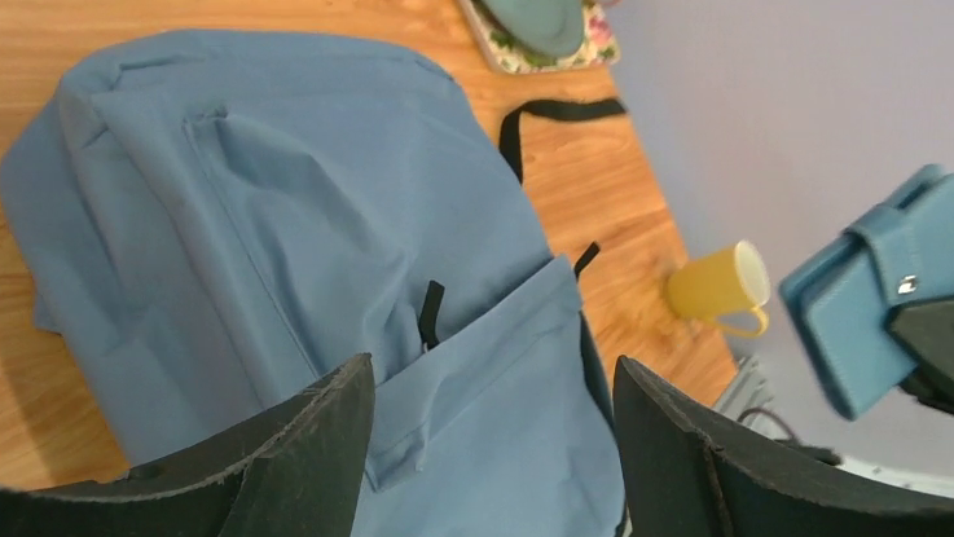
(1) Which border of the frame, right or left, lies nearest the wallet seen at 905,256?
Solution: right
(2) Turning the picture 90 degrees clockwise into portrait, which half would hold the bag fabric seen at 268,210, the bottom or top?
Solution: top
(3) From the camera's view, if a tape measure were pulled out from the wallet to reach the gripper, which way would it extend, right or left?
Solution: left
